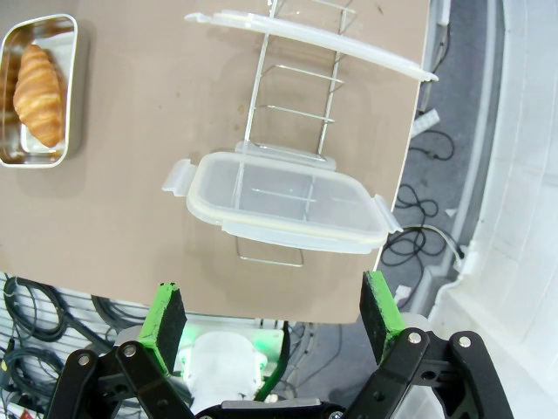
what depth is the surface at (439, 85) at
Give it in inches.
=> I'd say 52.5 in.
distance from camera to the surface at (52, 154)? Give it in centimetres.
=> Approximately 34.0 cm.
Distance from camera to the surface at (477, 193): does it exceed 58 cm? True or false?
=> true
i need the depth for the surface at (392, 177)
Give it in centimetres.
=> Its depth is about 42.0 cm.
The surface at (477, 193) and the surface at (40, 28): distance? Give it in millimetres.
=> I get 1771 mm.
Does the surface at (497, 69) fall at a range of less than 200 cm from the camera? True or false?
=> true
